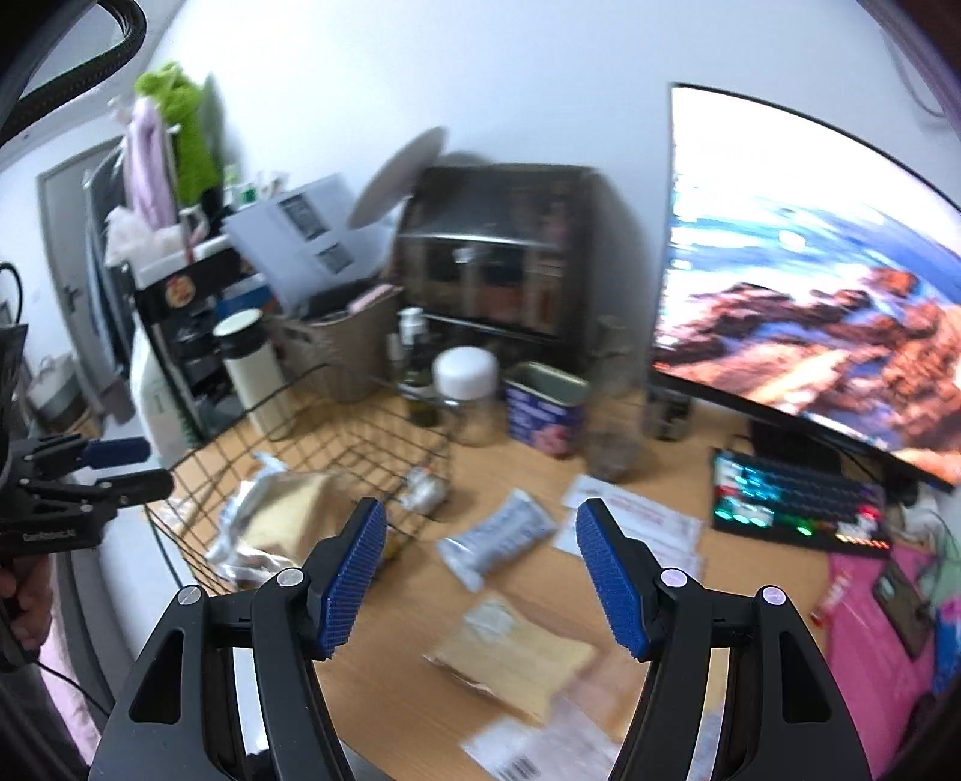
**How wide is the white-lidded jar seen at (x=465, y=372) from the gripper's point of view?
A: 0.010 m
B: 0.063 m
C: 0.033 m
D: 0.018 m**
B

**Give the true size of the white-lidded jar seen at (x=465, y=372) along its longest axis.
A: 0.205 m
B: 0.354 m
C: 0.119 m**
C

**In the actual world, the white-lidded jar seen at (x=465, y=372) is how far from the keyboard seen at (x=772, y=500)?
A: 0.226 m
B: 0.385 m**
B

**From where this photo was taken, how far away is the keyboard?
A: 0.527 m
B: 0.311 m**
B

